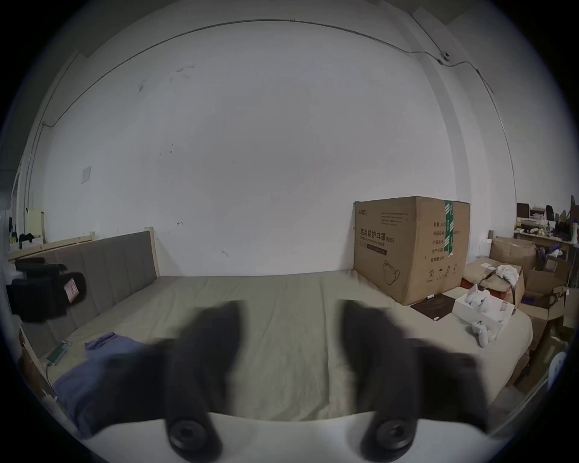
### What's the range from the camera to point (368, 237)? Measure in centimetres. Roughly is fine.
100cm

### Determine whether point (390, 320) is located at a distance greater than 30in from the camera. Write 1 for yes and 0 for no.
0

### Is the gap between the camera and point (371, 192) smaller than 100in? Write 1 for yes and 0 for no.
1

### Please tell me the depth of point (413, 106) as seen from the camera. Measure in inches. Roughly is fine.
43in

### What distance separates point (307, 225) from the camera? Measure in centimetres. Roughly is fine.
115cm

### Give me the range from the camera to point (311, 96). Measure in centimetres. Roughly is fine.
104cm

